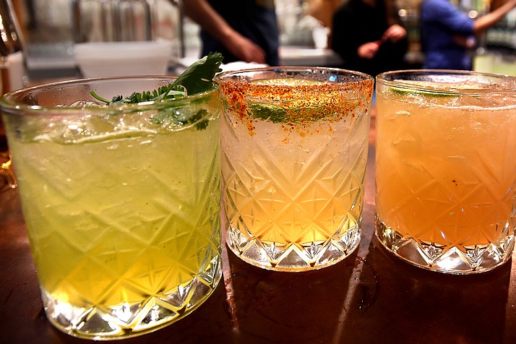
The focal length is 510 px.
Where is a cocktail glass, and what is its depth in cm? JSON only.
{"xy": [117, 203], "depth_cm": 21.5}
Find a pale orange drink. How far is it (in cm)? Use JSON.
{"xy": [452, 167], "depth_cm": 25.8}
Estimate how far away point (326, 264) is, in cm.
25.6
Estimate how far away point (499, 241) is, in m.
0.261
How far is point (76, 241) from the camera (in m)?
0.214
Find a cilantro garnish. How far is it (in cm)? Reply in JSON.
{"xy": [179, 86], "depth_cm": 24.3}
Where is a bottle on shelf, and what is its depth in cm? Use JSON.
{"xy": [168, 5], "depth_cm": 107.9}
